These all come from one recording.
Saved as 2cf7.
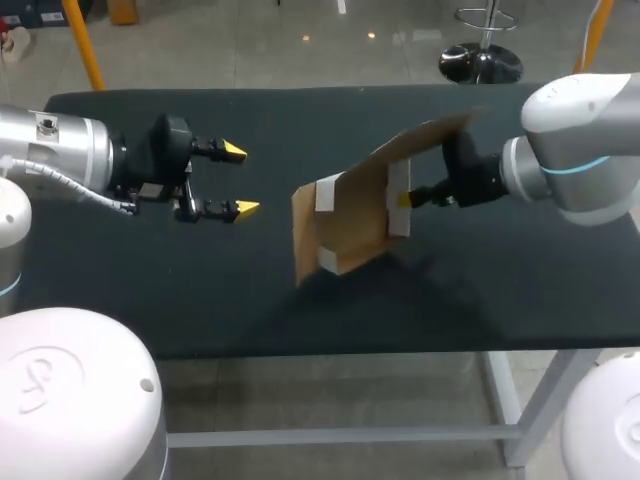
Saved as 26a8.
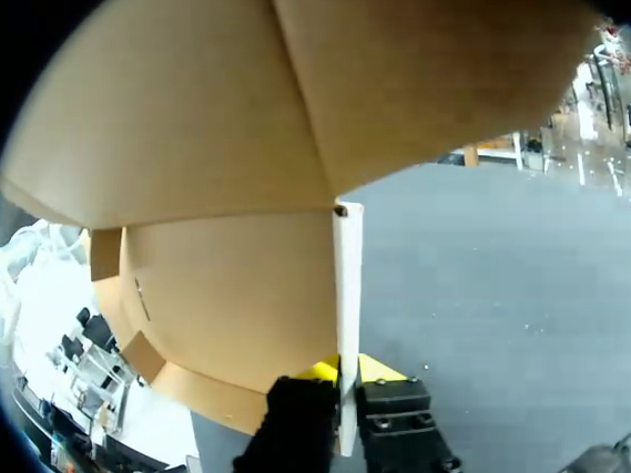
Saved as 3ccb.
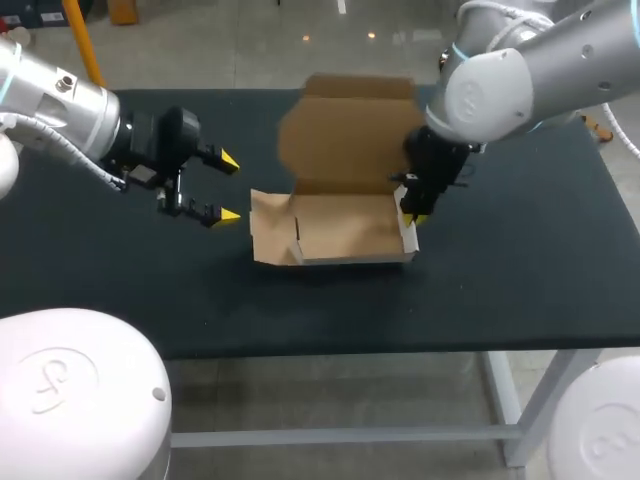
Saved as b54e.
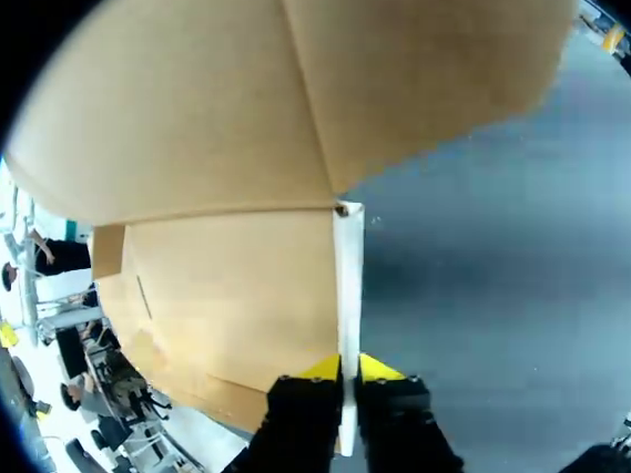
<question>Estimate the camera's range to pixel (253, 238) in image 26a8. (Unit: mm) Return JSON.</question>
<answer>{"estimate_mm": 118}</answer>
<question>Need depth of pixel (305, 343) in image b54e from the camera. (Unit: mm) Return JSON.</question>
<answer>{"estimate_mm": 126}</answer>
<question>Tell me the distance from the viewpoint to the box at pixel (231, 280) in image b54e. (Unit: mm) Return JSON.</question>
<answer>{"estimate_mm": 132}</answer>
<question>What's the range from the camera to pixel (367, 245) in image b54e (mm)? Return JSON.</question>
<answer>{"estimate_mm": 157}</answer>
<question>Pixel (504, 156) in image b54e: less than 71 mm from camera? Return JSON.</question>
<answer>{"estimate": false}</answer>
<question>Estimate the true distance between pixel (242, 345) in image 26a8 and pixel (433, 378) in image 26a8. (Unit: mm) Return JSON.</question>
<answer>{"estimate_mm": 150}</answer>
